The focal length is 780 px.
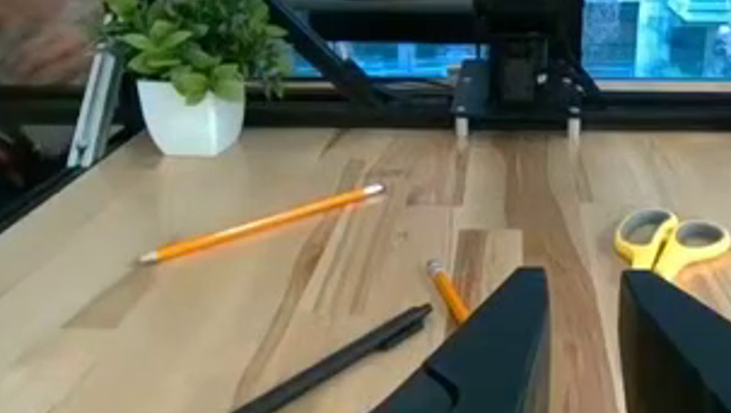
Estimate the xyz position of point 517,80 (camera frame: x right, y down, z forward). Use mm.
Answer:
(145, -120, 735)

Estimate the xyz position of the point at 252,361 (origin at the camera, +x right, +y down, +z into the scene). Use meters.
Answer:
(-0.056, 0.079, 0.430)

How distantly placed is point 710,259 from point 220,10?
0.446 m

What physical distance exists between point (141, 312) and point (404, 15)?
26.54 inches

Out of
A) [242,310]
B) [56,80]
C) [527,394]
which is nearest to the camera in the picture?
[527,394]

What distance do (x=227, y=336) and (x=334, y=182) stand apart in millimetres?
221

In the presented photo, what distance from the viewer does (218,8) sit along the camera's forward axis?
2.263 feet

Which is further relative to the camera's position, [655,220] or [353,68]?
[353,68]

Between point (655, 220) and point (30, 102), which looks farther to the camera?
point (30, 102)

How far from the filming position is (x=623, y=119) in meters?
0.733

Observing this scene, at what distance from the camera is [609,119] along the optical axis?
736 millimetres

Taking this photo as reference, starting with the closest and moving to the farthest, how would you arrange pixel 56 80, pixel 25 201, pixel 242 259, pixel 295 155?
pixel 242 259 < pixel 25 201 < pixel 295 155 < pixel 56 80

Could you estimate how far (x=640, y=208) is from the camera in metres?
0.564

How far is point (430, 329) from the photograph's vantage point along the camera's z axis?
0.442m

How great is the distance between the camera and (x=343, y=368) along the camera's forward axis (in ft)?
1.359

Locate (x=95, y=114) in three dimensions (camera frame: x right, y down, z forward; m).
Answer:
(-0.224, -0.079, 0.723)

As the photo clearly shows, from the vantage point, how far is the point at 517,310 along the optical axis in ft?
0.289

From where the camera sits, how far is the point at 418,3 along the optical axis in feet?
3.449

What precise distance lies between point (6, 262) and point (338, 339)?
238 millimetres

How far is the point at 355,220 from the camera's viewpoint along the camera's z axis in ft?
1.902

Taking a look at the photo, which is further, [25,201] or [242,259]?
[25,201]

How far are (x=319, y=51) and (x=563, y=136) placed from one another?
0.801 feet

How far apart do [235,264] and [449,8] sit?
61.9 centimetres
